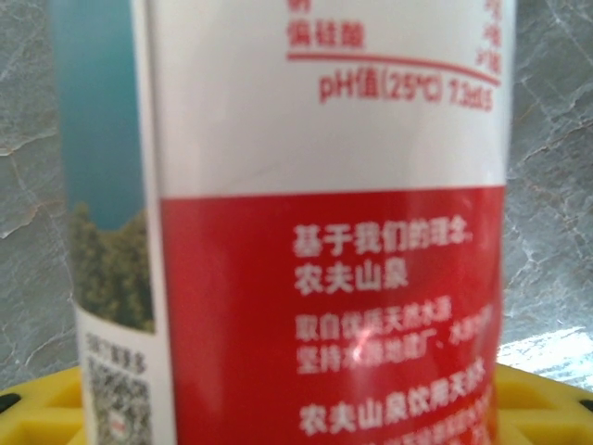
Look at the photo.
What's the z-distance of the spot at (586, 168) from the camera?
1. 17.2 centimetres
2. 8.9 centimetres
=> 2
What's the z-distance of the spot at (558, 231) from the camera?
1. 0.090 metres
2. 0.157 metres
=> 1
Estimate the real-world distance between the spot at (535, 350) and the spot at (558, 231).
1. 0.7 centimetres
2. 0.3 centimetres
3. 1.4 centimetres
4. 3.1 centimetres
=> 4
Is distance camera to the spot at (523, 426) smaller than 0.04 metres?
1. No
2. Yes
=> 1
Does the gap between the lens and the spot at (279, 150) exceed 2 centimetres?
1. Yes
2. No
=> 1
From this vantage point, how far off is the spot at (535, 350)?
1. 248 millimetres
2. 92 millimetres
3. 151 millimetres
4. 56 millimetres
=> 2
